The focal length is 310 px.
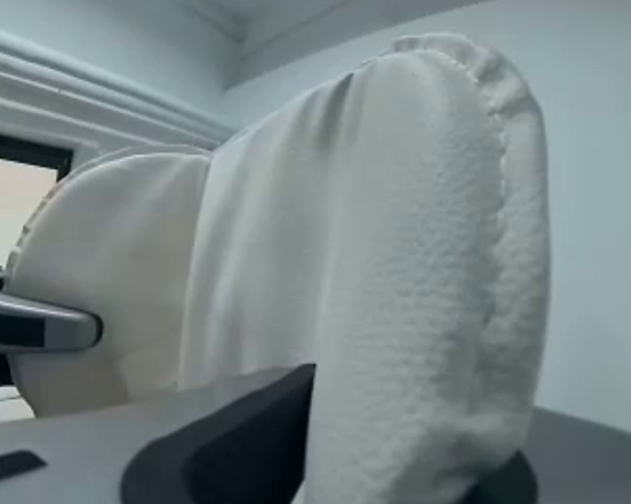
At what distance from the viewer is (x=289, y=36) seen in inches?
90.58

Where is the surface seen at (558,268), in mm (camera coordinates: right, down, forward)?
(1088, 104, 1203)

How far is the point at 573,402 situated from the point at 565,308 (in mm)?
450

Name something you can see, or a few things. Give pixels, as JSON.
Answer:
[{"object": "cushion", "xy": [423, 371]}]

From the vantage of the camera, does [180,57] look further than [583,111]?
Yes

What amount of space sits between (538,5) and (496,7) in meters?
0.24

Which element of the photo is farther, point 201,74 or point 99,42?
point 201,74

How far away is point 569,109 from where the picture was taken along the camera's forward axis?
1.13m

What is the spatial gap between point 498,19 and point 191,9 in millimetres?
2496

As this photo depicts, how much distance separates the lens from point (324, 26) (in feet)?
6.88

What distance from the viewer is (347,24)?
1993 millimetres

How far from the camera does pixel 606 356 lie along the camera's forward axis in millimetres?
1064

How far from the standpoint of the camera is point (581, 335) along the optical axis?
1.14 meters

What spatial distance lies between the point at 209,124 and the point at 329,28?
3.931 feet

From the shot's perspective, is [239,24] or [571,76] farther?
[239,24]

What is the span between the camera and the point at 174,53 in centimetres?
219.6

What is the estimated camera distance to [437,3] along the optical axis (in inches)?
63.83

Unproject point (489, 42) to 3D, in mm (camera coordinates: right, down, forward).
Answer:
(943, -1108, 1327)
